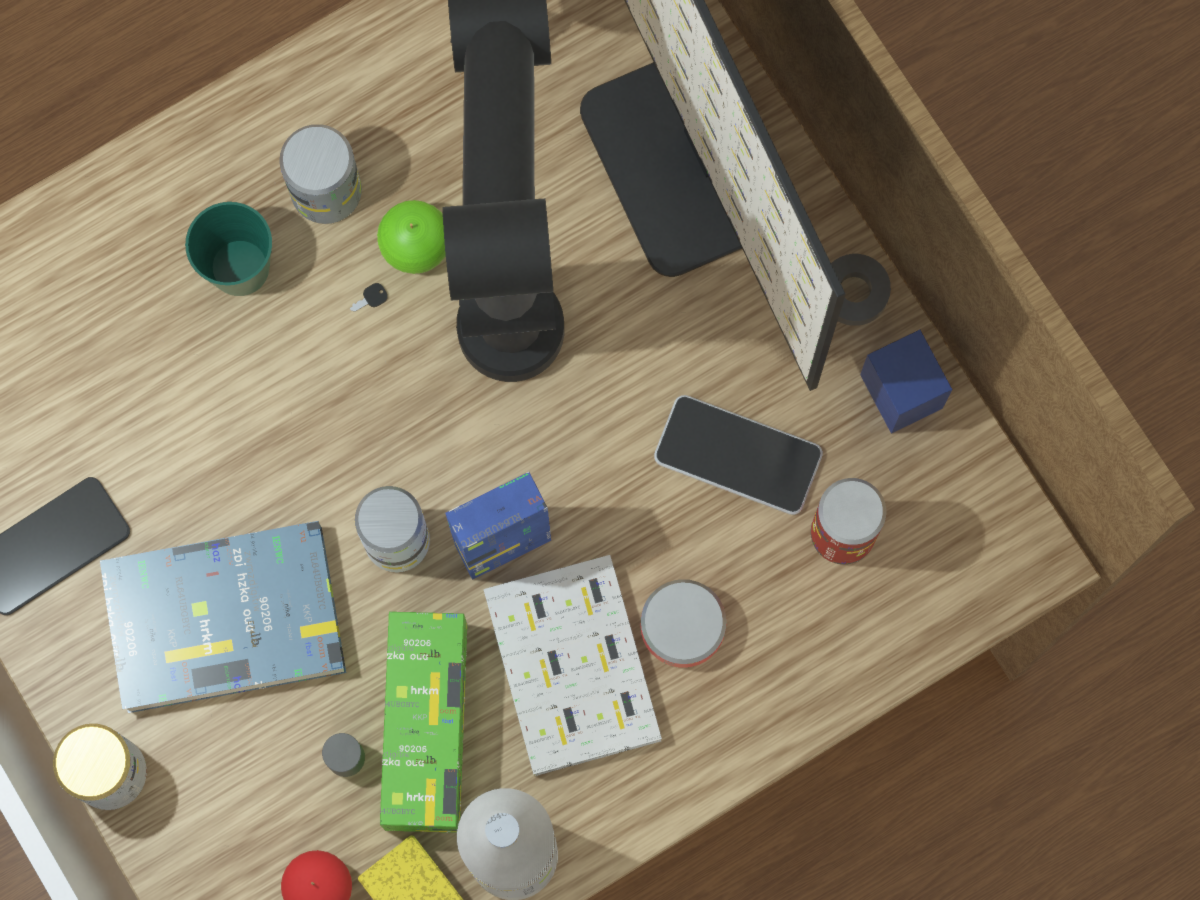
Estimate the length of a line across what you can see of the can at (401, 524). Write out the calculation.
Real size ≈ 6.4 cm
Edge pixels: (363, 543), (422, 514)
Apparent size = √((422 - 363)² + (543 - 514)²) = 66 px
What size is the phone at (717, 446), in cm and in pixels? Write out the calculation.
Real size ≈ 15.8 cm
Edge pixels: (665, 427), (811, 482)
Apparent size = √((811 - 665)² + (482 - 427)²) = 156 px
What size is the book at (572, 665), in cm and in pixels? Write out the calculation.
Real size ≈ 19.2 cm
Edge pixels: (547, 572), (597, 758)
Apparent size = √((597 - 547)² + (758 - 572)²) = 193 px
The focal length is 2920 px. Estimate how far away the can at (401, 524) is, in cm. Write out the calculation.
Distance = focal length · real size / apparent size = 2920 · 6.4 / 66 = 283.2 cm
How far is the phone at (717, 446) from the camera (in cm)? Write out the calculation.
Distance = focal length · real size / apparent size = 2920 · 15.8 / 156 = 295.7 cm
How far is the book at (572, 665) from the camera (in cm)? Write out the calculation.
Distance = focal length · real size / apparent size = 2920 · 19.2 / 193 = 290.5 cm
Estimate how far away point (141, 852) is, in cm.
288.2
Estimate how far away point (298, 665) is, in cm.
288.5
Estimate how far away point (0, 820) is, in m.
3.67
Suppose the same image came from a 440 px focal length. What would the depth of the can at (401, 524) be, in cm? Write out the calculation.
Distance = focal length · real size / apparent size = 440 · 6.4 / 66 = 42.7 cm
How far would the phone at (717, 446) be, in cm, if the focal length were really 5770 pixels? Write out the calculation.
Distance = focal length · real size / apparent size = 5770 · 15.8 / 156 = 584.4 cm
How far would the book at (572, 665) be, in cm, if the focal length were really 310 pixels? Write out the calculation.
Distance = focal length · real size / apparent size = 310 · 19.2 / 193 = 30.8 cm
